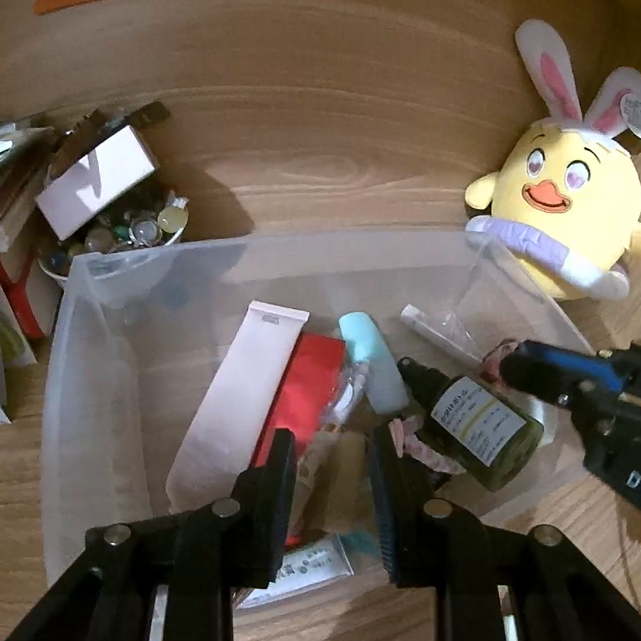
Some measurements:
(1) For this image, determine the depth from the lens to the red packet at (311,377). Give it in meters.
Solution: 0.182
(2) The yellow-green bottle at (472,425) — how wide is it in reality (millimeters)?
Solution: 39
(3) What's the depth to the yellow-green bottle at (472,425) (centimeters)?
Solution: 15.9
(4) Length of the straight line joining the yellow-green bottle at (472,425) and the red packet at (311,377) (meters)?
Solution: 0.082
